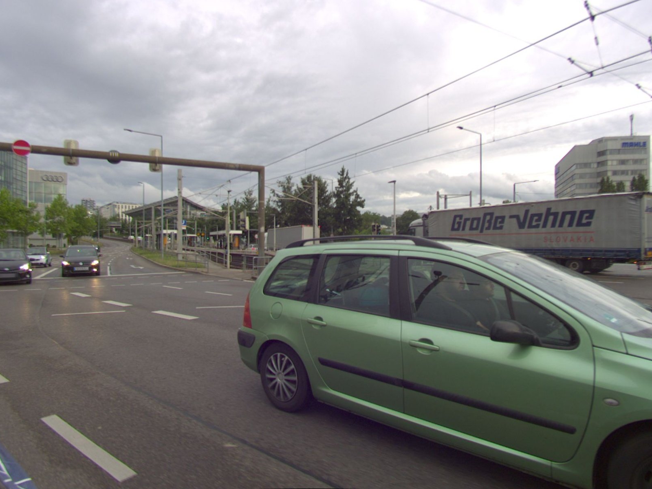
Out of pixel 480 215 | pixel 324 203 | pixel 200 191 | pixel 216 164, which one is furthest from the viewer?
pixel 324 203

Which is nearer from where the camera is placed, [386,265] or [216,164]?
[386,265]

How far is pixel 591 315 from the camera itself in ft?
9.69

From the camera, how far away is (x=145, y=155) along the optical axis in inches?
682

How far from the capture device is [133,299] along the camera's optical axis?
1165 centimetres

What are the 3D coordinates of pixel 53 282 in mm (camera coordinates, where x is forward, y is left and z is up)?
(17405, 11948, -1600)

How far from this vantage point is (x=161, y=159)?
694 inches

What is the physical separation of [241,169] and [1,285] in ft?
35.7

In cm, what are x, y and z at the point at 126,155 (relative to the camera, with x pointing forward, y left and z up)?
(1689, 844, 364)

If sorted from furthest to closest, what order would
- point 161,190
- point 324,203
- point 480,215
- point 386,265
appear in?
point 324,203 > point 161,190 > point 480,215 > point 386,265

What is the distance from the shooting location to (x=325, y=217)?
70.7 m

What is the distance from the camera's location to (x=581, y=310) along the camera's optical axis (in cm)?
315

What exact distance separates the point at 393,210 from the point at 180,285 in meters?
13.1

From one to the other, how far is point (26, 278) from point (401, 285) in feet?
63.9

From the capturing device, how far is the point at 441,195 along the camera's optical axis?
5406cm

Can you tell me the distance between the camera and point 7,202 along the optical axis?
53.7 meters

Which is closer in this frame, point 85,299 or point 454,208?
point 85,299

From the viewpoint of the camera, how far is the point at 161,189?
36559mm

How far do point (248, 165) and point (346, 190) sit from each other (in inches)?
1530

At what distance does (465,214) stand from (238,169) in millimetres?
16368

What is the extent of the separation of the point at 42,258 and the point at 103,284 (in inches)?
742

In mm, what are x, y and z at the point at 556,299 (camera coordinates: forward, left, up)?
(3478, -1933, -446)

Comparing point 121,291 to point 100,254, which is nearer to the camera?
point 121,291
